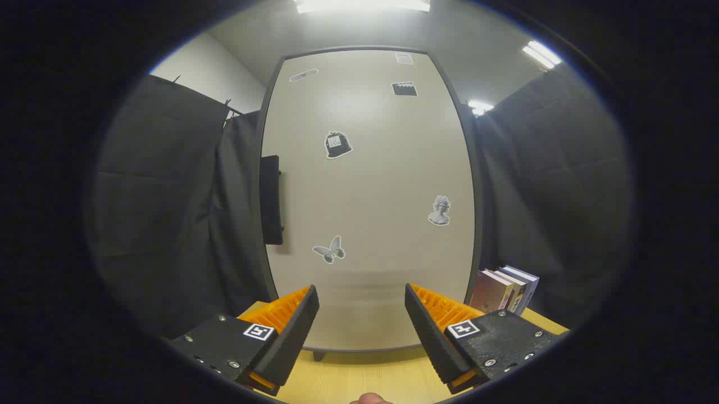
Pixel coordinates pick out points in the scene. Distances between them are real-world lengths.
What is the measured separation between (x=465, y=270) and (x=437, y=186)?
0.594 feet

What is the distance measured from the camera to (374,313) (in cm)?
27.9

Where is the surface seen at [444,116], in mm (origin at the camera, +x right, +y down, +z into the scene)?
(143, -190, 266)

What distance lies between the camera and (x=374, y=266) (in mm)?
275

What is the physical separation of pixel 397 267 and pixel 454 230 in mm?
116

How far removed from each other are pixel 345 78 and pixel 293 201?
279 mm

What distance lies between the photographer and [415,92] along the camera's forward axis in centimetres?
26.4

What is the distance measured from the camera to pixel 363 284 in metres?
0.28

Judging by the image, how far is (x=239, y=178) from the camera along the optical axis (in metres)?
0.65

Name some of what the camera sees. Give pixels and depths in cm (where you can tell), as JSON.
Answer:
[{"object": "wooden table", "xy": [365, 376]}, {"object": "dark handle", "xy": [271, 200], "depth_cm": 24.5}, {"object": "tall pale cabinet", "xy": [368, 196], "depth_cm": 27.1}]

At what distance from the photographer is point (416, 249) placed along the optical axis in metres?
0.28

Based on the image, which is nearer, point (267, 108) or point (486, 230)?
point (267, 108)

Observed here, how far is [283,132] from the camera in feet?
0.86

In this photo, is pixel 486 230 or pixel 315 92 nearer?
pixel 315 92

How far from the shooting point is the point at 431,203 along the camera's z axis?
0.896ft

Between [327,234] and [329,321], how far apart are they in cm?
19.7

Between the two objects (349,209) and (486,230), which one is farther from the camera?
(486,230)

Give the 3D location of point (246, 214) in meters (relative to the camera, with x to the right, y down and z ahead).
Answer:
(-0.491, 0.025, 0.655)
